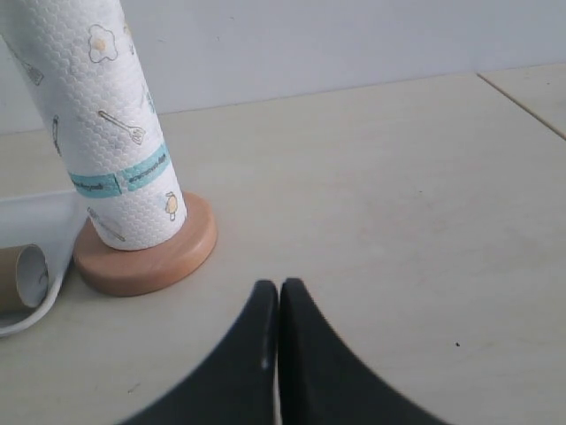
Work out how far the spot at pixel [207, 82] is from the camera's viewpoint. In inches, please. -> Estimated at 25.6 inches.
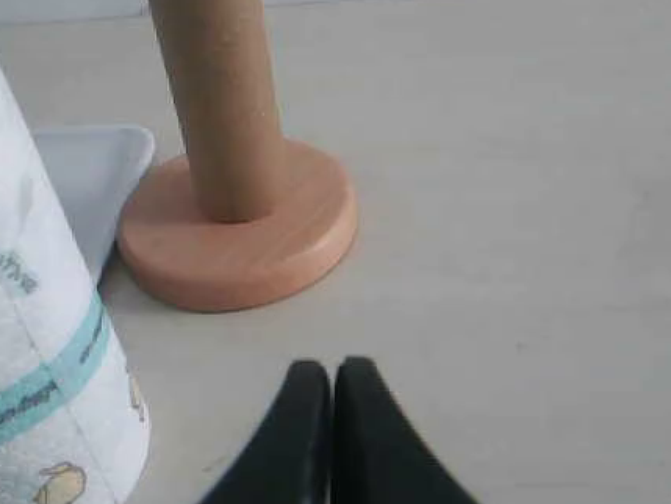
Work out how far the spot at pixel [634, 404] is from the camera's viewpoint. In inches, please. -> Estimated at 12.2 inches.
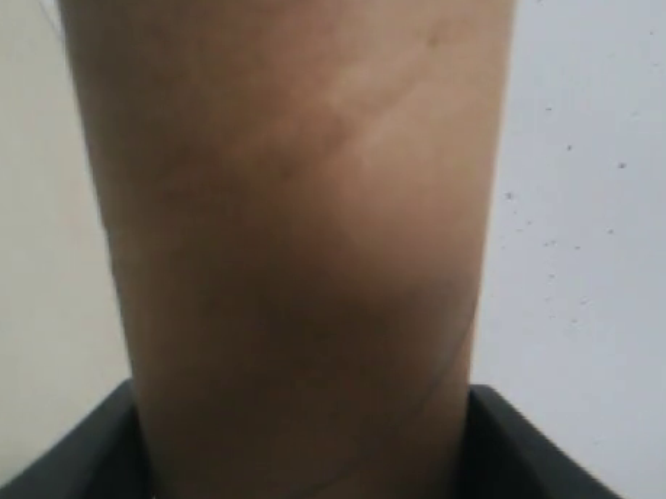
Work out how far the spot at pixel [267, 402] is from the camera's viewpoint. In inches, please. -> Estimated at 3.3 inches.
